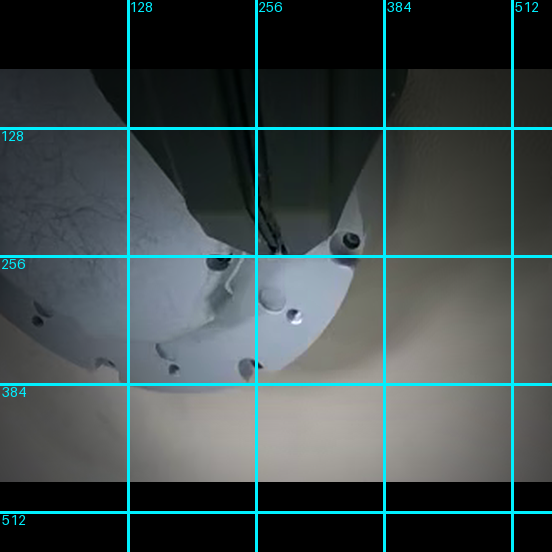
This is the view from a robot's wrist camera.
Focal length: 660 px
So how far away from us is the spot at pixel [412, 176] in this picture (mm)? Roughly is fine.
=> Approx. 122 mm
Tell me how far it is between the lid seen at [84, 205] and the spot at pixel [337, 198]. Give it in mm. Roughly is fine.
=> Approx. 54 mm
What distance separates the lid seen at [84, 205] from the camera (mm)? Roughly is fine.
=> Approx. 115 mm
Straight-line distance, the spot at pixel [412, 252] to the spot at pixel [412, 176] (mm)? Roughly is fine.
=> Approx. 15 mm
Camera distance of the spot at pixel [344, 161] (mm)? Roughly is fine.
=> Approx. 70 mm
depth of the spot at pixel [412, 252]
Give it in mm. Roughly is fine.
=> Approx. 129 mm
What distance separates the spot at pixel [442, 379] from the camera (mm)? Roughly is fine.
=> Approx. 137 mm
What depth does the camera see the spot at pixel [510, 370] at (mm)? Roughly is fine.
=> Approx. 129 mm
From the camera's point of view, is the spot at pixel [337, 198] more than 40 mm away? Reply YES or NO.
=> YES
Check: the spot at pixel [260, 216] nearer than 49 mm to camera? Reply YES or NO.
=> NO
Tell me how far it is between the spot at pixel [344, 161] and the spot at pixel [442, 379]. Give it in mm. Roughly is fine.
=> Approx. 80 mm
